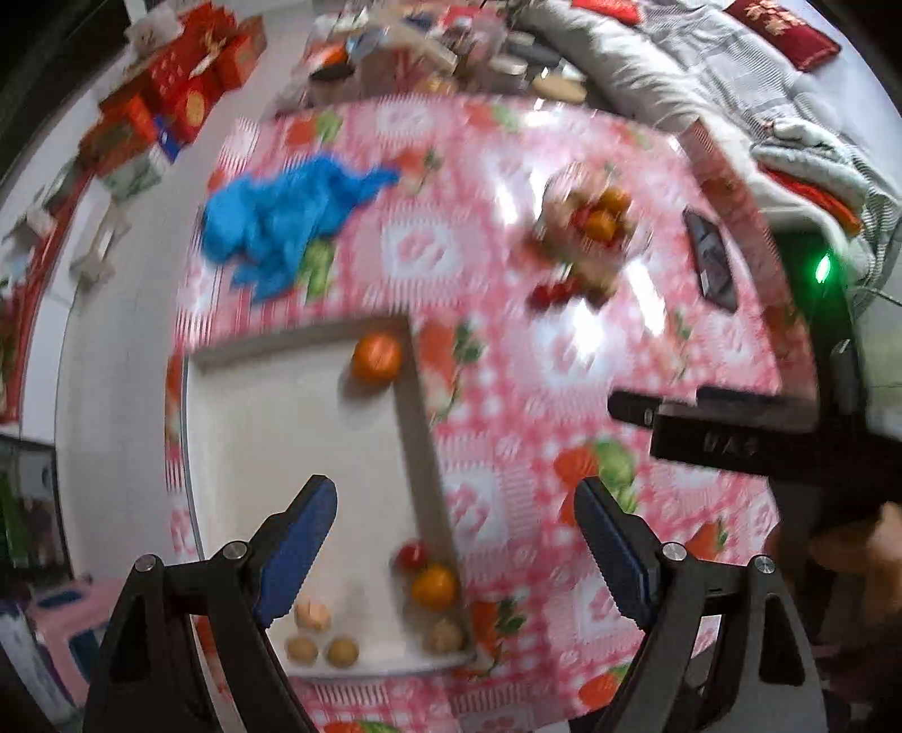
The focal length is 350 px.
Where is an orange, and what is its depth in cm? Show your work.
Position in the image: (376, 357)
Endpoints: (376, 331), (376, 385)
Size in the image = 385 - 331 = 54 px
Real size ≈ 4.2 cm
Distance = focal length * real size / size in the image = 350 * 4.2 / 54 = 27.2 cm
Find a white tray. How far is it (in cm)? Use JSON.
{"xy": [293, 429], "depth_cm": 26.4}
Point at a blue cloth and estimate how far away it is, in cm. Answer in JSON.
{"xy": [282, 220], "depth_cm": 28.2}
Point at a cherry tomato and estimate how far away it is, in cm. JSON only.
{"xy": [413, 554], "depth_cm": 23.7}
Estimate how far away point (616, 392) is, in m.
0.170
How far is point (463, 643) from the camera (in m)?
0.220
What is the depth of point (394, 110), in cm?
37.3
